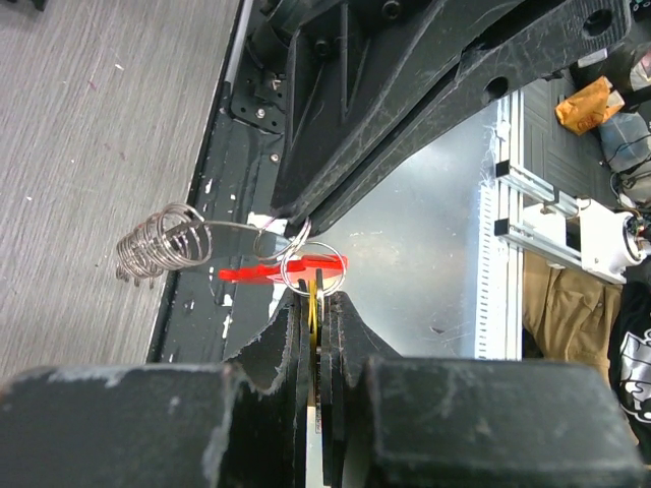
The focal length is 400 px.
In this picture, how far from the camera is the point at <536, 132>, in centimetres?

About 267.7 centimetres

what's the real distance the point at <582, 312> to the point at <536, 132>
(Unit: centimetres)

About 215.6 centimetres

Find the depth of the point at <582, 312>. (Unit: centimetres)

About 91.3 centimetres

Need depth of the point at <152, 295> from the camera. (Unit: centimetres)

About 38.3 centimetres

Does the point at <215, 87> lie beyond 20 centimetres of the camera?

Yep

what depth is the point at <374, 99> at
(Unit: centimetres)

About 11.8 centimetres

